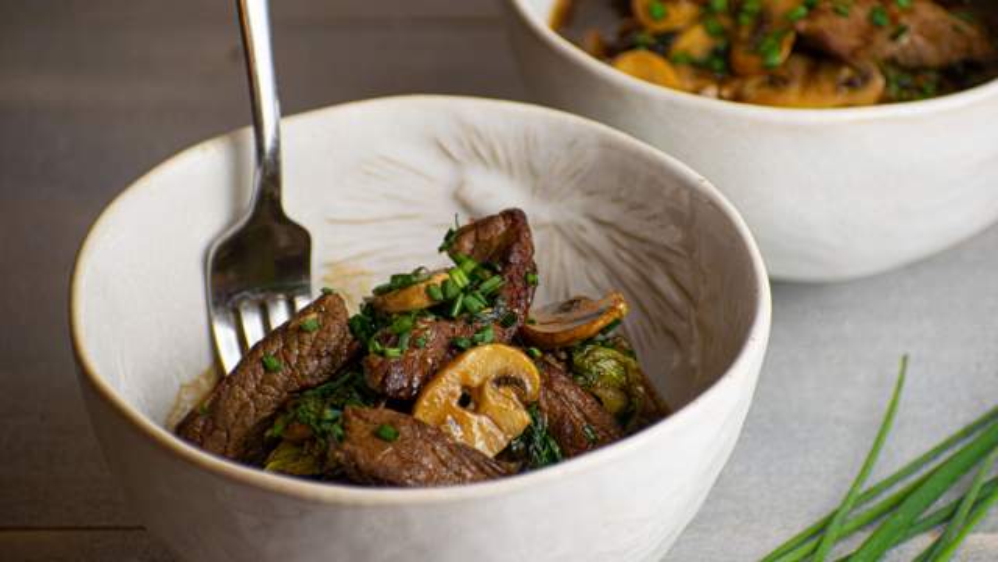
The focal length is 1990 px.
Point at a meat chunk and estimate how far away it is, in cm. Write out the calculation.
Location: (438, 334)
Opposite edges: (389, 395), (529, 227)
Size in the image = sqrt((529 - 389)**2 + (395 - 227)**2) = 219 px
True size ~ 5.1 cm
Distance from the camera = focal length * true size / size in the image = 1990 * 5.1 / 219 = 46.3 cm
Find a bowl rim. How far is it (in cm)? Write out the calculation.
Location: (418, 495)
Opposite edges: (81, 383), (767, 295)
Size in the image = sqrt((767 - 81)**2 + (383 - 295)**2) = 692 px
True size ~ 13.7 cm
Distance from the camera = focal length * true size / size in the image = 1990 * 13.7 / 692 = 39.4 cm
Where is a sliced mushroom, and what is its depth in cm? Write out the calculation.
Location: (811, 85)
Opposite edges: (725, 88), (884, 83)
Size in the image = sqrt((884 - 725)**2 + (88 - 83)**2) = 159 px
True size ~ 4.4 cm
Distance from the camera = focal length * true size / size in the image = 1990 * 4.4 / 159 = 55.1 cm
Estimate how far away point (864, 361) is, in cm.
54.9
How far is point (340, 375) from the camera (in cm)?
46.1
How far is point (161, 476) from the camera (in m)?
0.403
